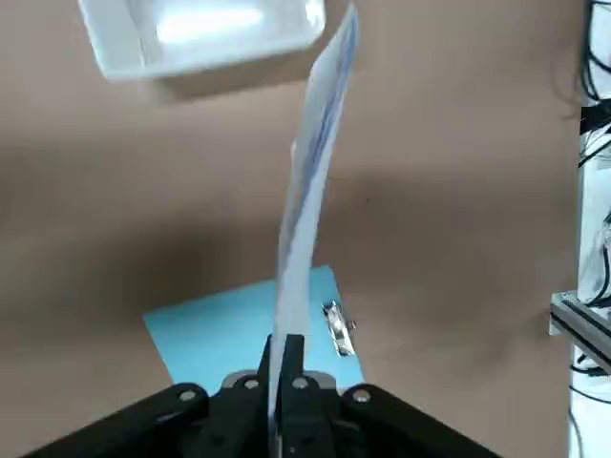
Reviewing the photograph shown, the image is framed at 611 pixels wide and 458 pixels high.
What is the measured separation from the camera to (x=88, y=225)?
1.766ft

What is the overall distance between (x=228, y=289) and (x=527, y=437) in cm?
59.5

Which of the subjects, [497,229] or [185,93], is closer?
[185,93]

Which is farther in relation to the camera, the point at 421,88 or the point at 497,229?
the point at 497,229

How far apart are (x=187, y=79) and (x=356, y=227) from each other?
0.304m

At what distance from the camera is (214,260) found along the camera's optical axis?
1.823ft

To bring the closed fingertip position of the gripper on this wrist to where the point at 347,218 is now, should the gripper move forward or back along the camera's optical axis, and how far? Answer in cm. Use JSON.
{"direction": "forward", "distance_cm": 38.1}

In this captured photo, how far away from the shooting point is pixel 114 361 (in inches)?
23.97

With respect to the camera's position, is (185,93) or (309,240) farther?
(185,93)

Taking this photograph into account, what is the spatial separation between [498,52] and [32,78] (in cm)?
60.4

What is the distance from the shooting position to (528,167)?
1.691ft

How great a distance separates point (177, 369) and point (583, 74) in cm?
73.6

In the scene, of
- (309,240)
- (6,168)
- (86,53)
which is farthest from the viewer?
(6,168)

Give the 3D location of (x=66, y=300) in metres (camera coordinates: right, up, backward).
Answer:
(-0.377, -0.103, -0.574)

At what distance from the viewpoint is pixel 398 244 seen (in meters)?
0.549

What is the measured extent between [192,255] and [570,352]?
632 mm

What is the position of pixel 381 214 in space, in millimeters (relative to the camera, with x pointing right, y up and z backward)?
(107, 29, -535)

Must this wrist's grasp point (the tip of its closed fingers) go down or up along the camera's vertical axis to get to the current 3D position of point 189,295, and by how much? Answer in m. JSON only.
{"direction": "down", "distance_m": 0.044}

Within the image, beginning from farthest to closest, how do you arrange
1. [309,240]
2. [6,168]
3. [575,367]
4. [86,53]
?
[575,367] > [6,168] > [86,53] > [309,240]

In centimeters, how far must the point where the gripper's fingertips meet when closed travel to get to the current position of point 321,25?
35.7

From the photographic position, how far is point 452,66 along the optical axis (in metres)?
0.476

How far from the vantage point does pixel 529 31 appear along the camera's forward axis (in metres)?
0.464

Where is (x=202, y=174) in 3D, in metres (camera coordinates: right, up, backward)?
(-0.146, 0.084, -0.517)

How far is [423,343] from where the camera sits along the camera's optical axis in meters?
0.600

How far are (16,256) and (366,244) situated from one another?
52.4cm

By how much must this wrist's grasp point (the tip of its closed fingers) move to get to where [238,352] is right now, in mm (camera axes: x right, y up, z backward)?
(-104, -143, -447)

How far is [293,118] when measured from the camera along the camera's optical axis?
0.495 metres
